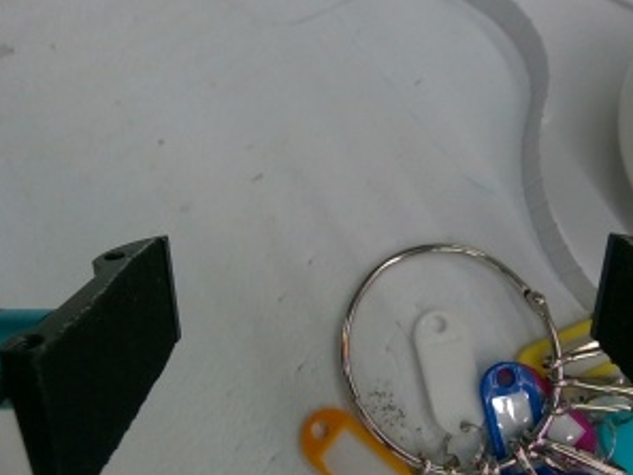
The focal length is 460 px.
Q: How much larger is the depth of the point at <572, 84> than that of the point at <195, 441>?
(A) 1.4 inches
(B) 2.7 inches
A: (A) 1.4 inches
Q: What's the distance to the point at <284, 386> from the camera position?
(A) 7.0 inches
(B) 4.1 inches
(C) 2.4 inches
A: (A) 7.0 inches
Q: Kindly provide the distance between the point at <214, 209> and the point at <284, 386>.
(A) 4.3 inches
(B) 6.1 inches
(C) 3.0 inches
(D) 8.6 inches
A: (C) 3.0 inches
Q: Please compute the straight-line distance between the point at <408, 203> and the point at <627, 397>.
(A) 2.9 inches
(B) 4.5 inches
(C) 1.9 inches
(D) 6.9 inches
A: (B) 4.5 inches
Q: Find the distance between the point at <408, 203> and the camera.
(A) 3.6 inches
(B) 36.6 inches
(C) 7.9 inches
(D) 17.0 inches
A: (C) 7.9 inches
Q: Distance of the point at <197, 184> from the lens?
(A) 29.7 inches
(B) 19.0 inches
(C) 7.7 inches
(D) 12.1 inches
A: (C) 7.7 inches
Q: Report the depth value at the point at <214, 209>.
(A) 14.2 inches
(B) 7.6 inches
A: (B) 7.6 inches
